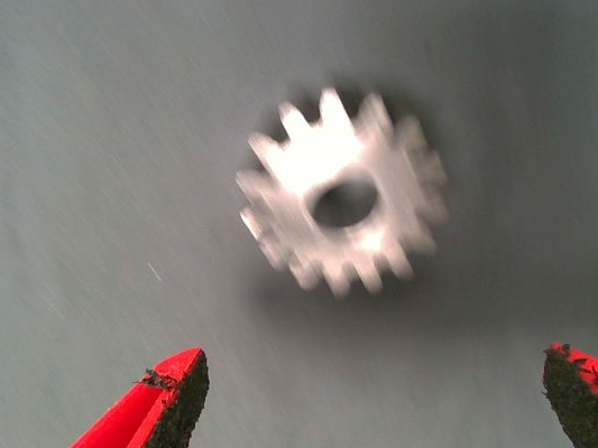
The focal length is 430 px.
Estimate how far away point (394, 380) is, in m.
0.140
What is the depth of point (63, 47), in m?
0.088
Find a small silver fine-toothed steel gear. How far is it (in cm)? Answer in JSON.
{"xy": [331, 151], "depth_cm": 10.1}
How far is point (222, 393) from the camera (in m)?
0.136
